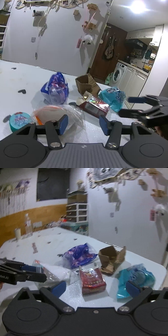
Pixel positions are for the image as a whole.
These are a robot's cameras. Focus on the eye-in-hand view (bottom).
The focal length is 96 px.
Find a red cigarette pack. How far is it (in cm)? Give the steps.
Pixel: (92, 280)
Opposite edges: (80, 280), (102, 276)
Span in pixels = sqrt((102 - 80)^2 + (280 - 276)^2) = 22 px
Real span ≈ 5.4 cm
Depth = focal length * real span / span in pixels = 96 * 5.4 / 22 = 23.6 cm
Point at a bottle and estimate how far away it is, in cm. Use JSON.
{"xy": [28, 224], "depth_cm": 67.8}
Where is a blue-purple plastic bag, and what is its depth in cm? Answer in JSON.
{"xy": [80, 256], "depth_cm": 33.0}
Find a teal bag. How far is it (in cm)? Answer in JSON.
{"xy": [134, 279], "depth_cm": 19.2}
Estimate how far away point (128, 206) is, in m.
0.838
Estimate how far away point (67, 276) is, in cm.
25.5
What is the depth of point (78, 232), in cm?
137.5
